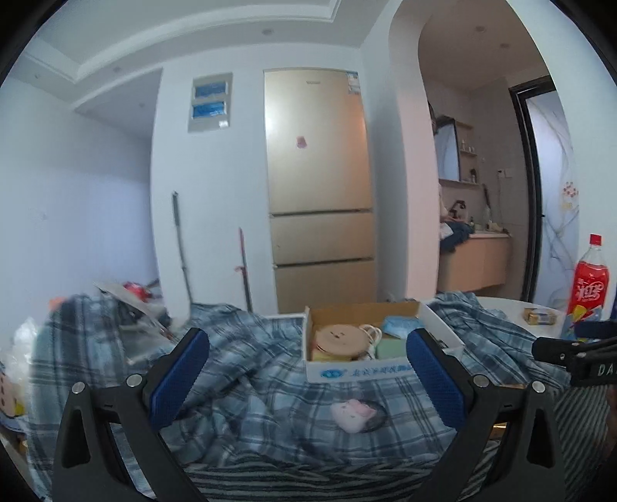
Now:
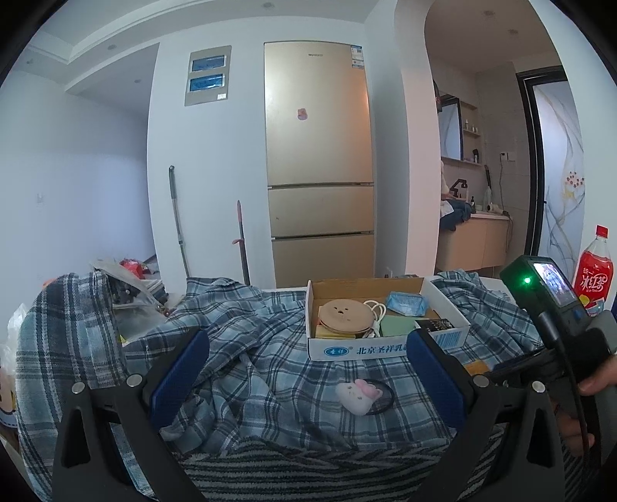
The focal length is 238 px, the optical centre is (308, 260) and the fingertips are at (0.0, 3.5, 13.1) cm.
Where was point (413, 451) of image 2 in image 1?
[404, 465]
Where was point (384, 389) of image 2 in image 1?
[377, 409]
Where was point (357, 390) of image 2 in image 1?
[351, 409]
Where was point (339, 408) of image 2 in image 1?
[334, 427]
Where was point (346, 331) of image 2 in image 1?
[342, 355]
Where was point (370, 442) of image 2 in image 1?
[363, 457]
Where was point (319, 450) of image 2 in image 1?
[312, 465]
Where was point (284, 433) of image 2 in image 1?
[280, 449]
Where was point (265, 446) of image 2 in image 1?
[261, 458]
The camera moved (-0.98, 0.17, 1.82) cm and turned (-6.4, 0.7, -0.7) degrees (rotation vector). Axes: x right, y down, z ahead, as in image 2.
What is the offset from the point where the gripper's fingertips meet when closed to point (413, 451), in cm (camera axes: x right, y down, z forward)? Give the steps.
In image 1: (404, 465)
Lens distortion: too large to triangulate
Depth ≈ 14.0 cm
Right of the camera ≈ 9.1 cm
Down from the camera ≈ 16.5 cm
Offset = (right, down, depth) − fingertips = (9.1, 16.5, 14.0) − (0.0, 3.5, 13.1) = (9.1, 13.0, 0.9) cm
Between the fingers? no
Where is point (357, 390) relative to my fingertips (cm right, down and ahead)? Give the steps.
In image 1: (351, 409)
Lens distortion: too large to triangulate
Depth ≈ 21.6 cm
Right of the camera ≈ 5.1 cm
Down from the camera ≈ 13.5 cm
Offset = (right, down, depth) − fingertips = (5.1, 13.5, 21.6) − (0.0, 3.5, 13.1) = (5.1, 10.0, 8.5) cm
Between the fingers? no
